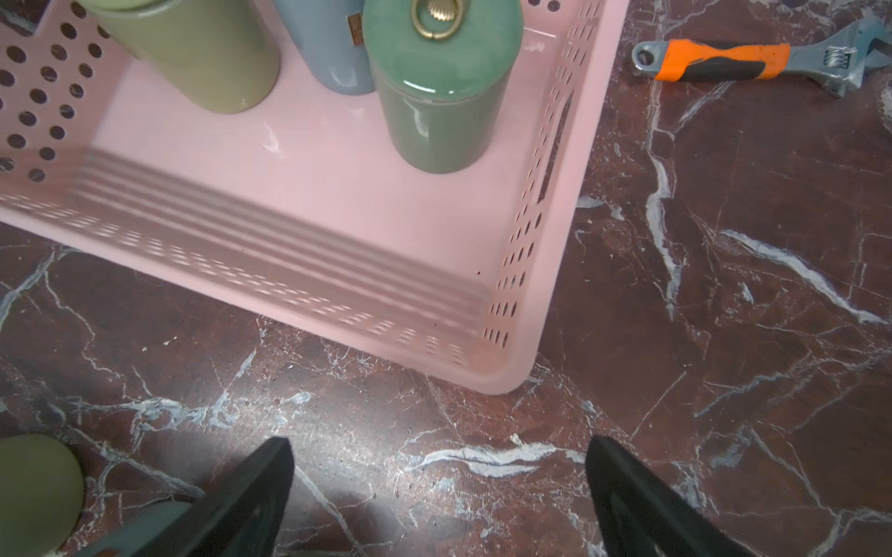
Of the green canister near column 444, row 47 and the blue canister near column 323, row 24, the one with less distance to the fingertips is the green canister.
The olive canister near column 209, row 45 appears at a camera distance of 18.5 centimetres.
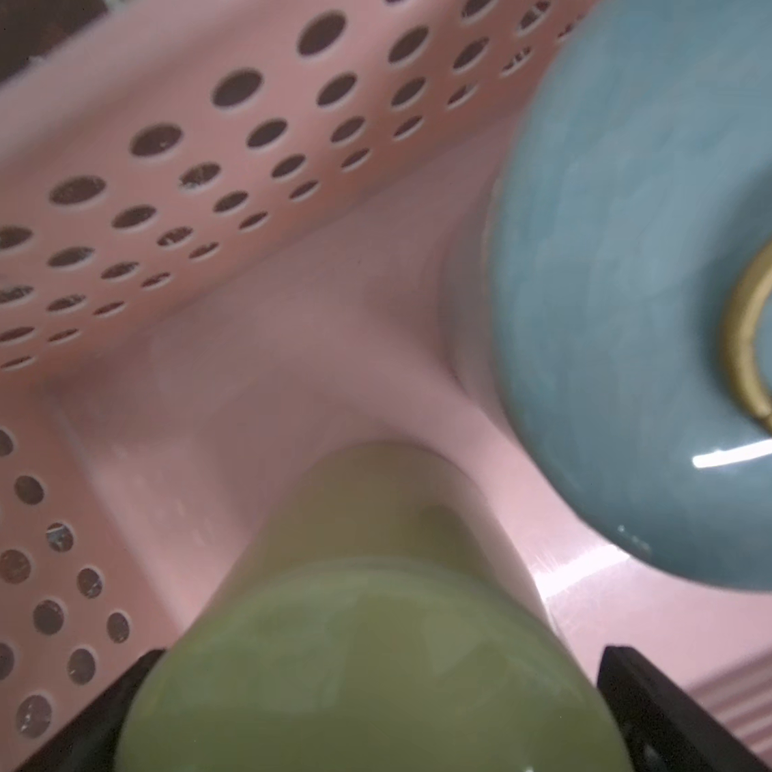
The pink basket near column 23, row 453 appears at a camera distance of 13.1 centimetres.
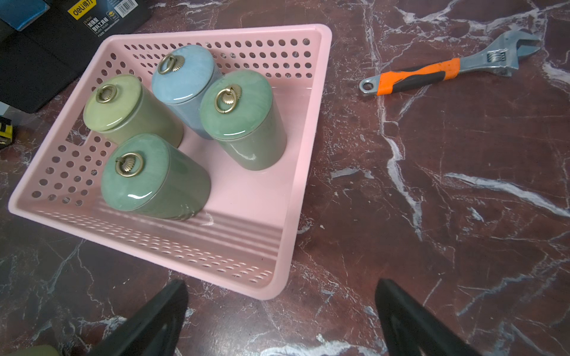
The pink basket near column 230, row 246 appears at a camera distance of 24.5 centimetres.
